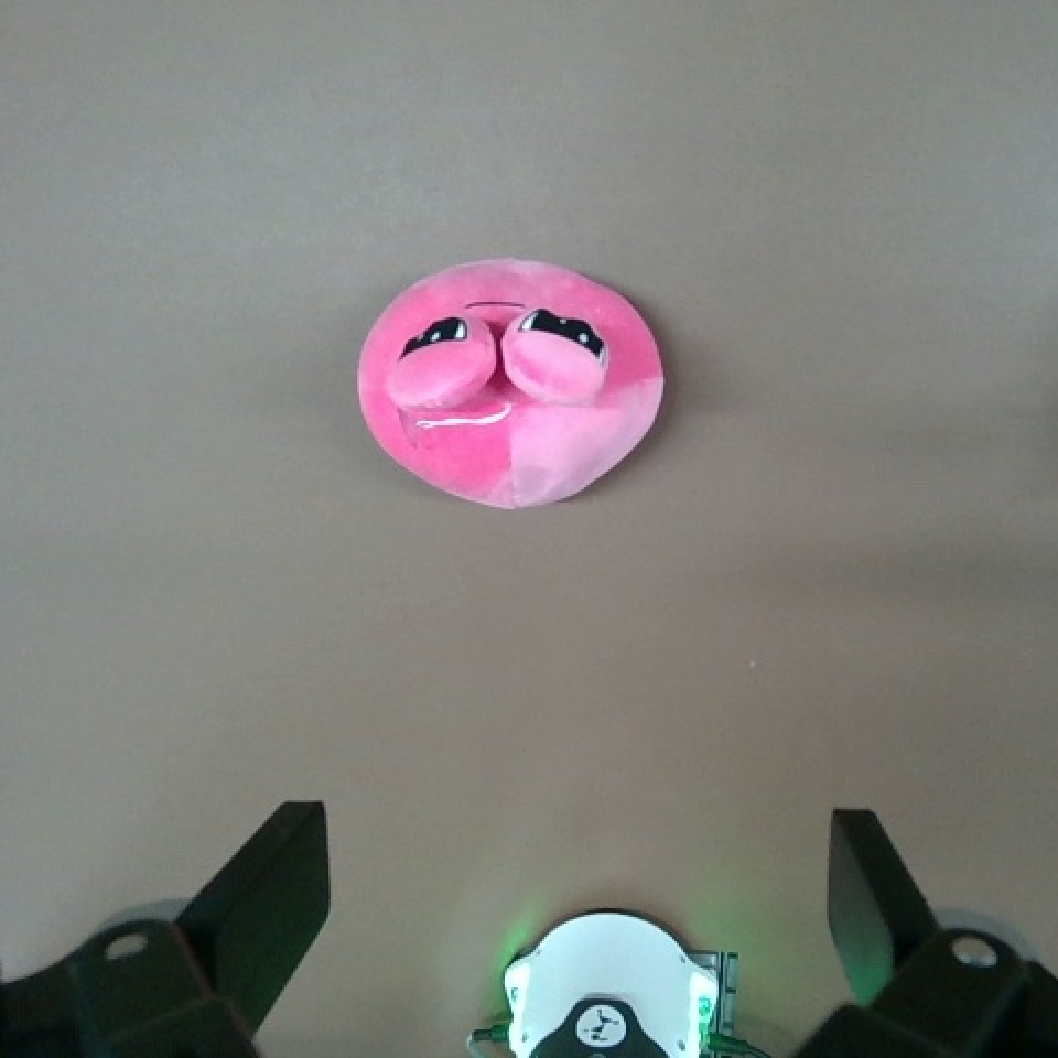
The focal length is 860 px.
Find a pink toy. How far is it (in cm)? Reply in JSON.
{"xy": [508, 373], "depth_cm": 45.0}
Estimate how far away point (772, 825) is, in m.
0.690
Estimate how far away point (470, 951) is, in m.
0.738
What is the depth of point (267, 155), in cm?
57.9
